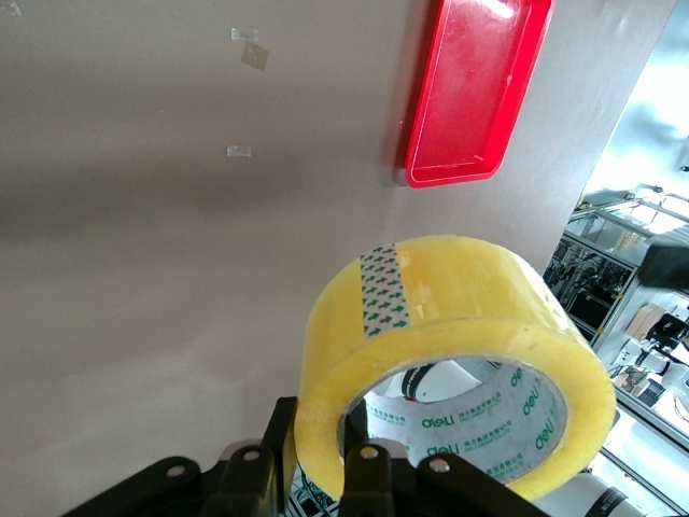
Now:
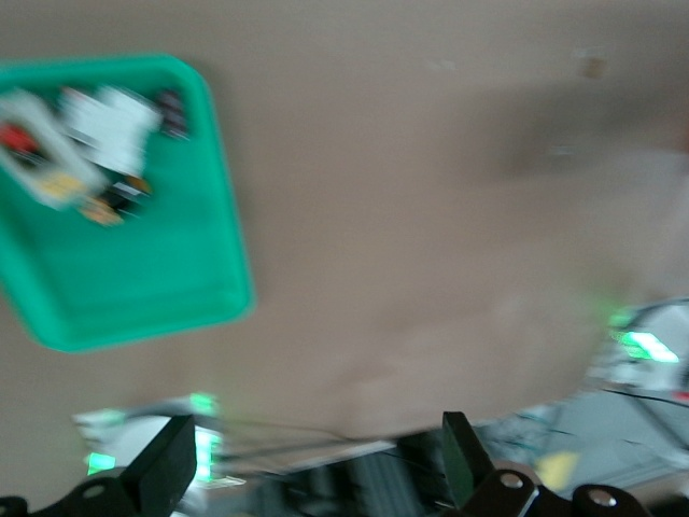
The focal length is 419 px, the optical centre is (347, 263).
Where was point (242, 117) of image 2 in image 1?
out of view
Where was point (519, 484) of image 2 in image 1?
on the gripper
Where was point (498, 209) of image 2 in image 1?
[165, 222]
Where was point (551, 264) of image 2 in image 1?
[256, 284]
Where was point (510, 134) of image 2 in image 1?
[157, 128]
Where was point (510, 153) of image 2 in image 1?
[163, 153]
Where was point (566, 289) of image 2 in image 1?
[281, 309]
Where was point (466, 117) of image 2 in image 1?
[77, 99]
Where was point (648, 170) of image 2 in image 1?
[344, 183]
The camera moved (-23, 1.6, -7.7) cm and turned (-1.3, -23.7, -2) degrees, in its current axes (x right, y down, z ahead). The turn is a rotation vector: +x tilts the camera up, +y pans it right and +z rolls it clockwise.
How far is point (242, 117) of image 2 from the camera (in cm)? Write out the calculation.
Match in image 1: out of view, so can't triangulate
Estimated depth ≈ 47.3 cm
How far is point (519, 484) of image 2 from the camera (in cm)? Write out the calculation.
Match in image 1: it moves with the camera, so can't triangulate
Estimated depth ≈ 10.1 cm
